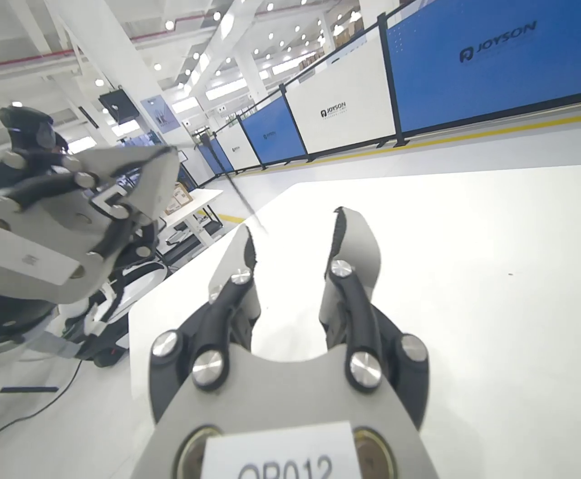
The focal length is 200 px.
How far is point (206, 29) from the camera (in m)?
3.972
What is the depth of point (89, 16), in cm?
223.2
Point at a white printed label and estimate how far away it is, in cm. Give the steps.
Location: (321, 451)
Edge pixels: (205, 450), (355, 450)
Span in the image = 355 - 205 = 150 px
True span: about 3.2 cm
Distance from the camera = focal length * true span / span in the image = 200 * 3.2 / 150 = 4.3 cm
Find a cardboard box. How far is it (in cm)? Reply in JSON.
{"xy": [180, 198], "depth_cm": 169.2}
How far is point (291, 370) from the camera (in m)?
0.058
